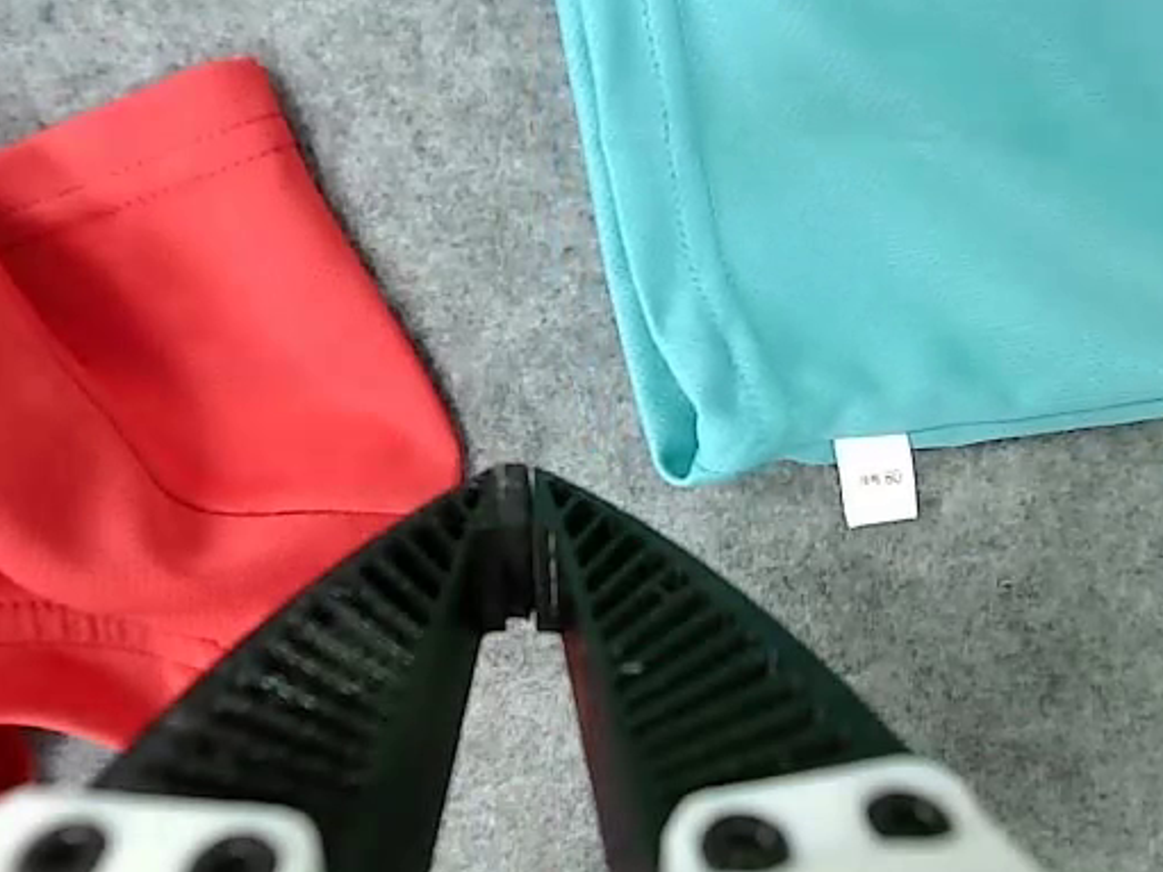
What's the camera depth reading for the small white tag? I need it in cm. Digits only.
21.2
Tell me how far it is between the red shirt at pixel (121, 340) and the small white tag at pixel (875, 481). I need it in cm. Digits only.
15.3
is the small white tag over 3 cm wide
no
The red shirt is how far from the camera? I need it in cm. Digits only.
20.4
